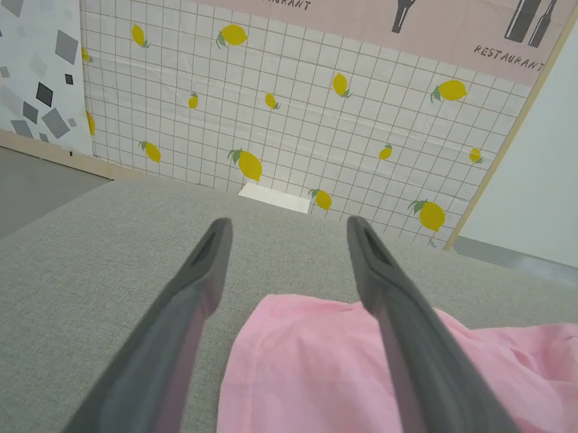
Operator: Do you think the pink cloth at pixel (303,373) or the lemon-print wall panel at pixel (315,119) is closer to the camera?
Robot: The pink cloth
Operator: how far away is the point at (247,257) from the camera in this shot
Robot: ~31.5 cm
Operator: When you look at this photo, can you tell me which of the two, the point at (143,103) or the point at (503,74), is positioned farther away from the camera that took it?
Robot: The point at (143,103)
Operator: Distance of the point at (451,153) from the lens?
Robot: ~81.6 cm
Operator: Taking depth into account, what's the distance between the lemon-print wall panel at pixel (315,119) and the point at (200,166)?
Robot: ~40.9 cm
